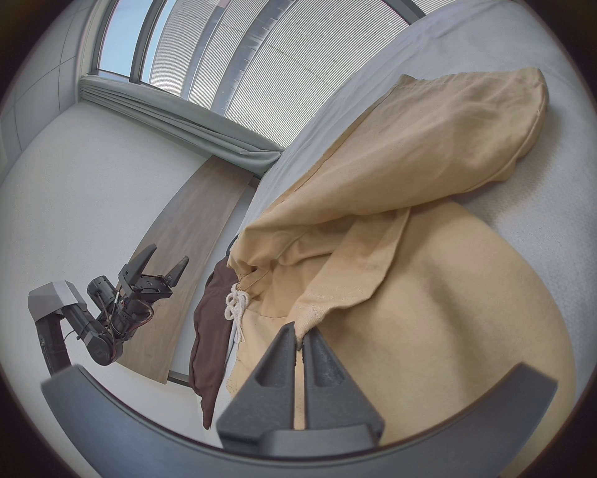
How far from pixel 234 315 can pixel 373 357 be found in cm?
20.3

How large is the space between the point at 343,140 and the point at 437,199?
21.8 centimetres

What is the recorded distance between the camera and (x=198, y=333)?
355mm

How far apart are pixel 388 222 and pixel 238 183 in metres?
1.263

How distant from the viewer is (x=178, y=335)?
0.581 m

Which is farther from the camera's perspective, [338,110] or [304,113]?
[304,113]

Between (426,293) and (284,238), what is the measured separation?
115 millimetres

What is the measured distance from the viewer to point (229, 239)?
0.963 meters

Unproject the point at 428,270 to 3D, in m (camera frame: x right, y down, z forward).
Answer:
(0.069, 0.017, 0.070)

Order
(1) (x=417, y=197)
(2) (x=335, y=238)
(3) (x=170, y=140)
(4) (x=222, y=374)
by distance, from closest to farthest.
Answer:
(1) (x=417, y=197) → (2) (x=335, y=238) → (4) (x=222, y=374) → (3) (x=170, y=140)

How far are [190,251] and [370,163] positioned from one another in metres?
0.953

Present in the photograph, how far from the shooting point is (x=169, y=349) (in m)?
0.531

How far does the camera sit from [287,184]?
43.4 cm

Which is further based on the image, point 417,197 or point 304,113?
point 304,113

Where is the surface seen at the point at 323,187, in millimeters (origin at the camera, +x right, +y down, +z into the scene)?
(16, -34, 101)

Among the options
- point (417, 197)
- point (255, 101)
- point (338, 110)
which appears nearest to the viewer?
point (417, 197)

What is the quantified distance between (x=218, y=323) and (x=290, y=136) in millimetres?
1208

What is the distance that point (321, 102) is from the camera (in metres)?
0.851

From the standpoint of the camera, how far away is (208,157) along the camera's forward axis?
113.8cm

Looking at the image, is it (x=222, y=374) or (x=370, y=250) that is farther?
(x=222, y=374)

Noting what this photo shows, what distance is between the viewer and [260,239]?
15.5 centimetres

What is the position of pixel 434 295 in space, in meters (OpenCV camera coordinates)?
(0.068, 0.027, 0.062)

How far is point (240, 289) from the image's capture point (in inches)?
9.98
